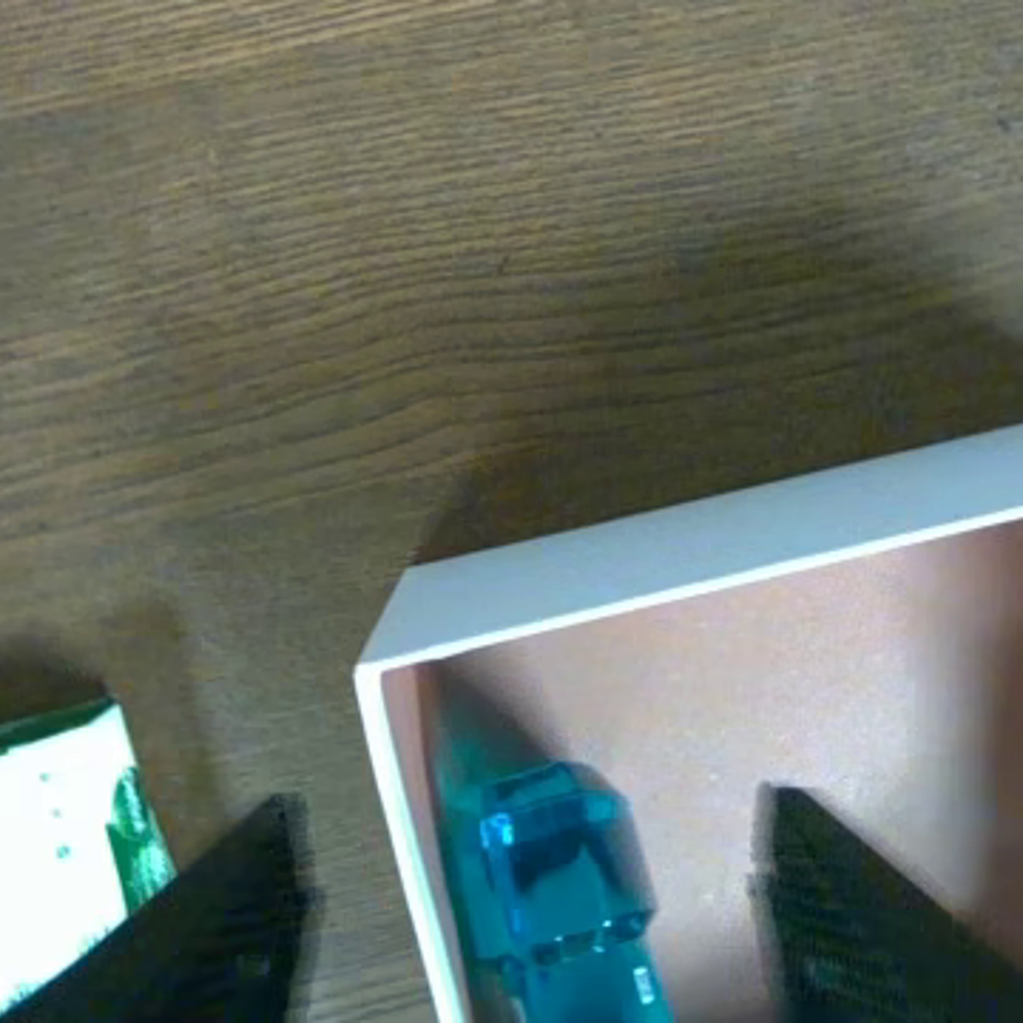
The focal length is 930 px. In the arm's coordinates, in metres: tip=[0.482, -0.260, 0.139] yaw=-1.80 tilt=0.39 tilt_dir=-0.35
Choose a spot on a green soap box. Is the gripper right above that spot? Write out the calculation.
Green soap box: at (9, 819)
Going straight down, the gripper lands at: (514, 605)
Gap right in the image ≈ -0.115 m
Gap up in the image ≈ -0.044 m
Image right, in the arm's axes = (cos(yaw), sin(yaw)) = (cos(-1.80), sin(-1.80)) = (-0.227, -0.974)
Image up, in the arm's axes = (-sin(yaw), cos(yaw)) = (0.974, -0.227)
Move = gap right × image right + gap up × image up = -0.115 × (-0.227, -0.974) + (-0.044) × (0.974, -0.227) = (-0.017, 0.122) m
New position = tip + move = (0.482, -0.260) + (-0.017, 0.122) = (0.465, -0.138) m
Length of the move = √((-0.017)² + 0.122²) = 0.123 m
Lined up (within 0.02 m)? 0.123 ≥ 0.02, so no
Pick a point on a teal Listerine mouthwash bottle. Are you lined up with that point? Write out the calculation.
Teal Listerine mouthwash bottle: at (558, 922)
Going straight down, the gripper lands at: (514, 605)
Gap right in the image ≈ 0.008 m
Gap up in the image ≈ -0.045 m
Image right, in the arm's axes = (cos(yaw), sin(yaw)) = (cos(-1.80), sin(-1.80)) = (-0.227, -0.974)
Image up, in the arm's axes = (-sin(yaw), cos(yaw)) = (0.974, -0.227)
Move = gap right × image right + gap up × image up = 0.008 × (-0.227, -0.974) + (-0.045) × (0.974, -0.227) = (-0.046, 0.002) m
New position = tip + move = (0.482, -0.260) + (-0.046, 0.002) = (0.436, -0.258) m
Length of the move = √((-0.046)² + 0.002²) = 0.046 m
Lined up (within 0.02 m)? 0.046 ≥ 0.02, so no
